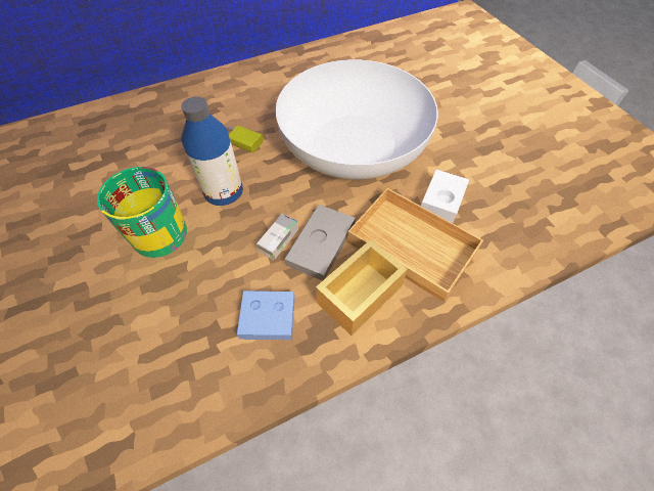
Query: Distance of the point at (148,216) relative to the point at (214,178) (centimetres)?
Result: 10
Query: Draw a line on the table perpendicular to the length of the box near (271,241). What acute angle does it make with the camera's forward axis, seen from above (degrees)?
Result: 59
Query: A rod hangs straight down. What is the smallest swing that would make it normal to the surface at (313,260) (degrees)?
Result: 0
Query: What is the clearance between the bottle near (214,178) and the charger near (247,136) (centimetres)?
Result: 6
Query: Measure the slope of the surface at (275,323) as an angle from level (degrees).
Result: 0
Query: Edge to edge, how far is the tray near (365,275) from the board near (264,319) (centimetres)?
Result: 3
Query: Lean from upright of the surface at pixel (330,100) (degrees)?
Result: 53
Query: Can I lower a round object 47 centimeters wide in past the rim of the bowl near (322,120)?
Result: no
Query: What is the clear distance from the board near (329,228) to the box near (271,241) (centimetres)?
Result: 1
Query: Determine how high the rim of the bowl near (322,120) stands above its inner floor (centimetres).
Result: 7
